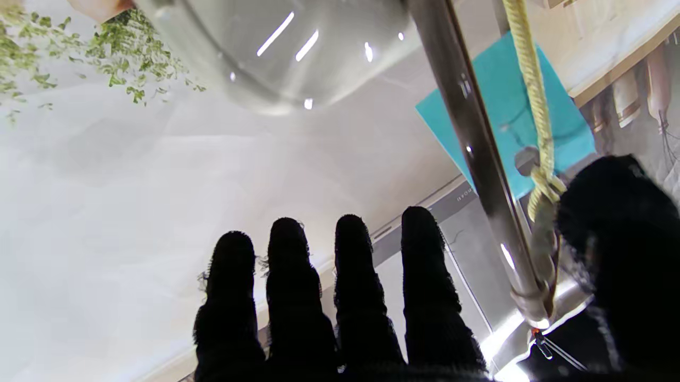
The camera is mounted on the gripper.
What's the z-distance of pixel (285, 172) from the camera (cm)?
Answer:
43.2
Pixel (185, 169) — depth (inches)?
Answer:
15.5
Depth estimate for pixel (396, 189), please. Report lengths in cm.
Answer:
48.9
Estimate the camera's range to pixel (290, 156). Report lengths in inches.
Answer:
16.9
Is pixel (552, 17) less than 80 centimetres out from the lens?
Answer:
yes
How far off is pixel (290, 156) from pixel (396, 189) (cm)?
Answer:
18.6
